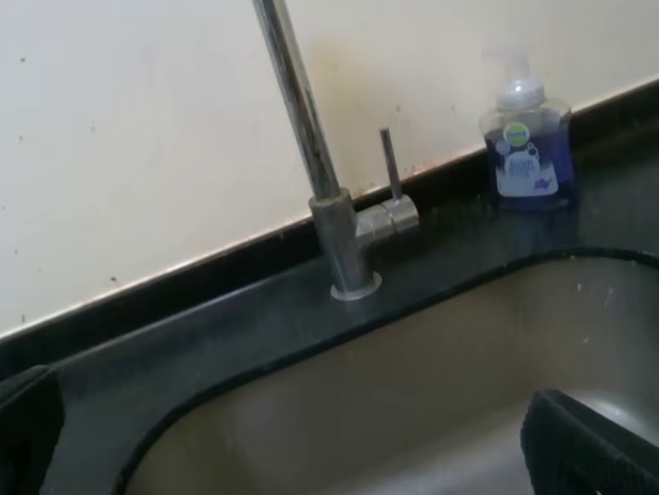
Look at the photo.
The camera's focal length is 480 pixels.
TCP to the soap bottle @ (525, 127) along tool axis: 15.1 inches
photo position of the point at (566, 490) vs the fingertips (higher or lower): lower
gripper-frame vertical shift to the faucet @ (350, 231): down by 4.7 inches
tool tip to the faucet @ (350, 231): 13.0 inches
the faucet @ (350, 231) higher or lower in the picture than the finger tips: higher
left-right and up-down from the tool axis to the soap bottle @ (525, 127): right by 8.5 inches; down by 1.9 inches
